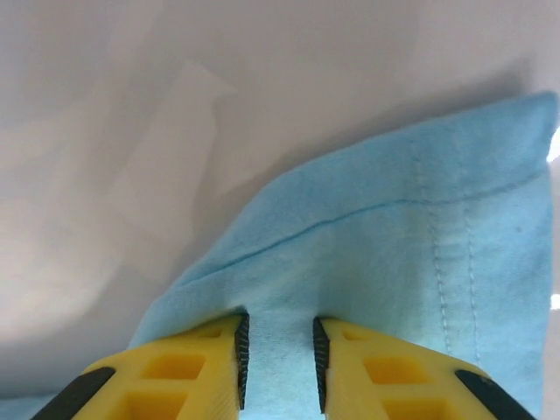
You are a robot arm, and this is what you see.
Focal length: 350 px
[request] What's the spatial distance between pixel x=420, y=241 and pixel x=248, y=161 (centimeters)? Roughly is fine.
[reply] 5 cm
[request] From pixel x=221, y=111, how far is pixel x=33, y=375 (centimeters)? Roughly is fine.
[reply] 12 cm
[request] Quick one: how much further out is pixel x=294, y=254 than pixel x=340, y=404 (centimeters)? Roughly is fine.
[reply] 2 cm
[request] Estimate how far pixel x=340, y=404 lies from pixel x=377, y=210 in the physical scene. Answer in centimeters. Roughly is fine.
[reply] 4 cm
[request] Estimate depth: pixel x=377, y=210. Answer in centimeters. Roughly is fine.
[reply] 8 cm
